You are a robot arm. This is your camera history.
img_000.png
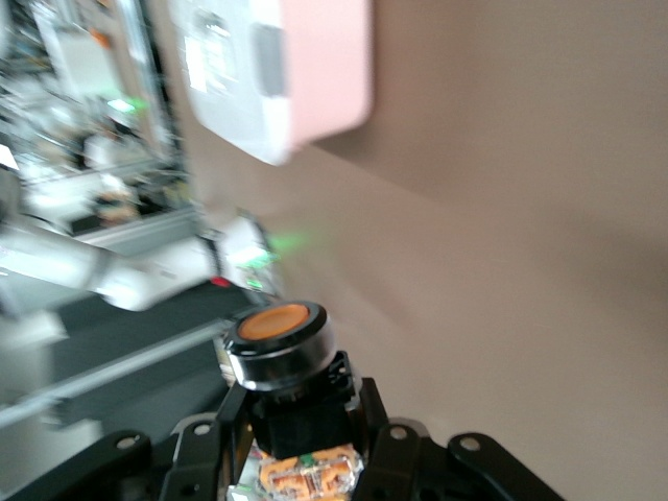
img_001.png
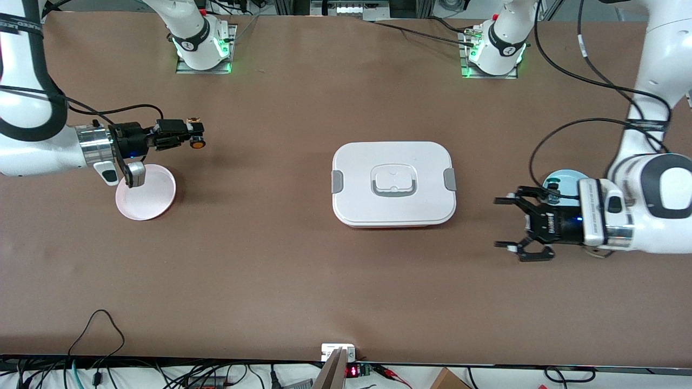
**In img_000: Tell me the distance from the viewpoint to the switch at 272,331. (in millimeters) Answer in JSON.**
{"estimate_mm": 134}

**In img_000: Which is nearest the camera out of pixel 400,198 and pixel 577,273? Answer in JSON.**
{"estimate": "pixel 577,273"}

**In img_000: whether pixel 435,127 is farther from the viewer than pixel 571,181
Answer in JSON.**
{"estimate": true}

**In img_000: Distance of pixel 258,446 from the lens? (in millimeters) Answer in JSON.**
{"estimate_mm": 140}

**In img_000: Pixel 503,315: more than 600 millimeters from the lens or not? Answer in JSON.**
{"estimate": false}

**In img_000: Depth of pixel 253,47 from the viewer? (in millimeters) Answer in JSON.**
{"estimate_mm": 412}

